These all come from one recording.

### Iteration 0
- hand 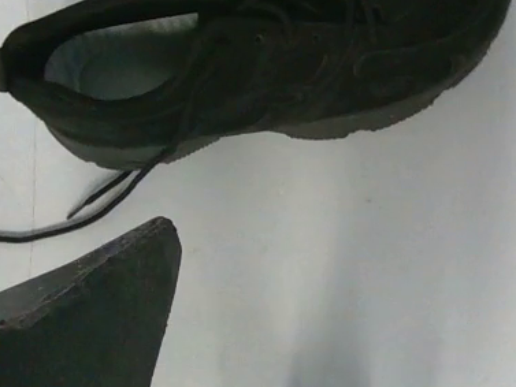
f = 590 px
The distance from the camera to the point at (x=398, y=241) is 15 in.

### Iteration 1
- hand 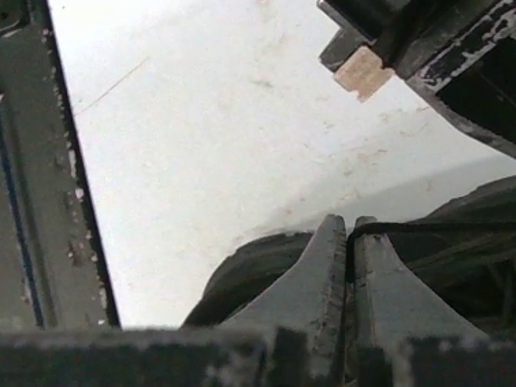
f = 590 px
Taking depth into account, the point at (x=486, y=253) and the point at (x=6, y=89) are 15 in apart.

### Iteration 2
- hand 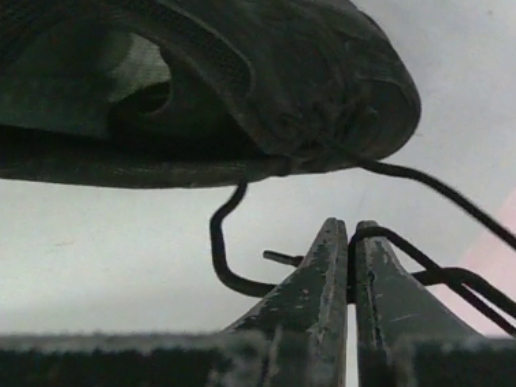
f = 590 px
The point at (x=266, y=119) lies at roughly 7 in from the camera.

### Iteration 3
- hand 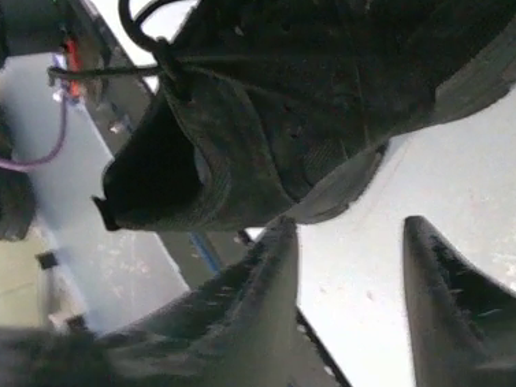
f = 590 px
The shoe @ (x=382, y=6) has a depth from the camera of 7 in.
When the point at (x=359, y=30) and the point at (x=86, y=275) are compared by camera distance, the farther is the point at (x=86, y=275).
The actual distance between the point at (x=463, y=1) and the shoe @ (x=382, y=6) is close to 1 in.
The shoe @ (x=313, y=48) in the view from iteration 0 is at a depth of 12 in.
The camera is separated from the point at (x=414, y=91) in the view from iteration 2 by 12 in.
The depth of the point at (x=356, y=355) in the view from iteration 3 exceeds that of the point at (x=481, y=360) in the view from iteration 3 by 12 in.
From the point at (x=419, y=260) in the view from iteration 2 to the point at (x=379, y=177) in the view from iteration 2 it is 7 in.
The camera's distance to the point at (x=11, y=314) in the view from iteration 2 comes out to 14 in.
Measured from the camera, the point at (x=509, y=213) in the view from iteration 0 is 14 in away.
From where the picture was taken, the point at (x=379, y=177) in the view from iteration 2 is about 18 in away.
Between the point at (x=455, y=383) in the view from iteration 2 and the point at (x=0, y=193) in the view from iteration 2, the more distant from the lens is the point at (x=0, y=193) in the view from iteration 2.
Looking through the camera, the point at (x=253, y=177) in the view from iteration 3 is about 9 in away.
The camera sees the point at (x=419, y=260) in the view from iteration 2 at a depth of 23 in.
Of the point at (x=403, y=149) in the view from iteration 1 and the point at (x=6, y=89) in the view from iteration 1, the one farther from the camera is the point at (x=6, y=89) in the view from iteration 1.
